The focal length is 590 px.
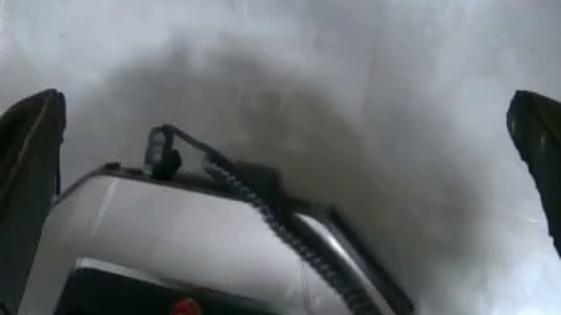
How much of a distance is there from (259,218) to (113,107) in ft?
1.25

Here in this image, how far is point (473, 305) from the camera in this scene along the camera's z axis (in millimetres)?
763

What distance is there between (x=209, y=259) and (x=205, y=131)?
0.926ft

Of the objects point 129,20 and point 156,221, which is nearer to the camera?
point 156,221

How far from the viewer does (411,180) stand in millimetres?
753

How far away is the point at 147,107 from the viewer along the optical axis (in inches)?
31.99

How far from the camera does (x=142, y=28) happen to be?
79.5 cm

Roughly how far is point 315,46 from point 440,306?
36.4 centimetres

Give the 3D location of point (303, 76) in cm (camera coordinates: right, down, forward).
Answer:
(2.8, -10.4, 76.1)

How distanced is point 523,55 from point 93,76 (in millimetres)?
562

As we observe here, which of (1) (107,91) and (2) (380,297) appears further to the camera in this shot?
(1) (107,91)

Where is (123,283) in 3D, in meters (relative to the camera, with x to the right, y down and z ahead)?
(-0.155, 0.123, 0.584)

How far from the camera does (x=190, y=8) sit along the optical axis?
0.78 m

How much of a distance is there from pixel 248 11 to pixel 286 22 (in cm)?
5.2

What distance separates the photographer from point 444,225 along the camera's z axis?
29.67 inches

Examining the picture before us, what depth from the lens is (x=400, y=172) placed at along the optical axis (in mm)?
754

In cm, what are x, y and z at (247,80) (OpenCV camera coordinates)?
(-4.5, -10.2, 77.6)

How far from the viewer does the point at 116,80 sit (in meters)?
0.81

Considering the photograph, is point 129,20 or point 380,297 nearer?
point 380,297

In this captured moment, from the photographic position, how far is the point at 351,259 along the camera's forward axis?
0.53 metres

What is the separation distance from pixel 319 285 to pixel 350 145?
26.7 centimetres
